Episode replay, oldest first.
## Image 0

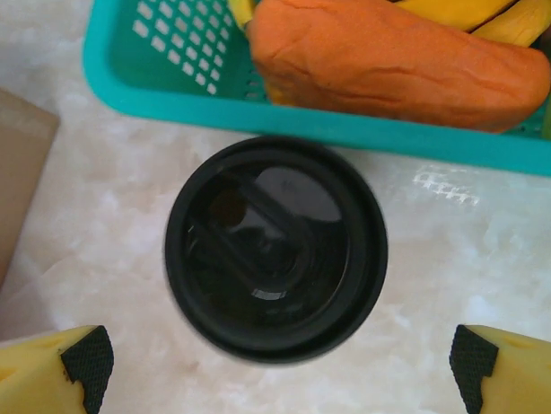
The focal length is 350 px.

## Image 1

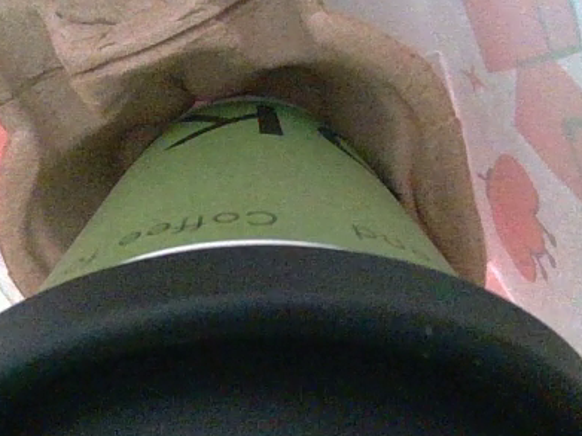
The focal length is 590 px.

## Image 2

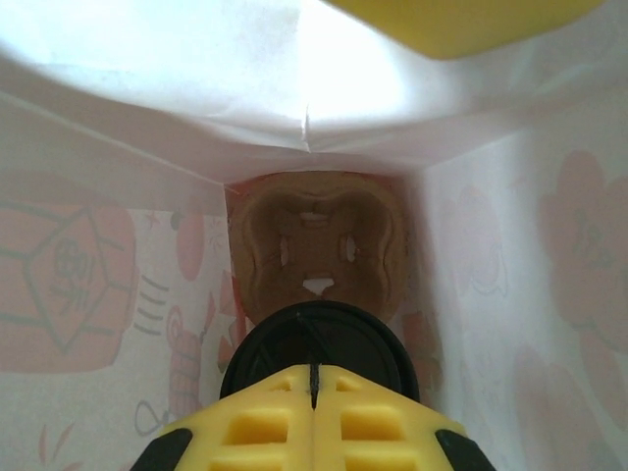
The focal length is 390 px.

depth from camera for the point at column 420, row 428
6.2 centimeters
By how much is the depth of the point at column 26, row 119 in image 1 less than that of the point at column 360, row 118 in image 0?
2.5 centimeters
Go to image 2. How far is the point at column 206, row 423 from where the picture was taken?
6.5 centimeters
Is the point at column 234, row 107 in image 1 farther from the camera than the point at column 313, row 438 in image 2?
yep
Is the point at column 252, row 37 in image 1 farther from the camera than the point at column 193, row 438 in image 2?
yep
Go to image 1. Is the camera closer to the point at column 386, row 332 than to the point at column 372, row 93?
yep
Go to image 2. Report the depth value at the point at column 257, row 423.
7.2 centimeters
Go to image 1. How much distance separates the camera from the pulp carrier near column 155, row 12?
11.4 centimeters
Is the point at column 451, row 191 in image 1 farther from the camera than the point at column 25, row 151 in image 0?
nope
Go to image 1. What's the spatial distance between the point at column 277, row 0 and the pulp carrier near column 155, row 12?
2.4 centimeters
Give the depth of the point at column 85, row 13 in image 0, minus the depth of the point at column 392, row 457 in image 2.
24.6 centimeters
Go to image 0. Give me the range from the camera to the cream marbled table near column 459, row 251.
22.5 centimeters
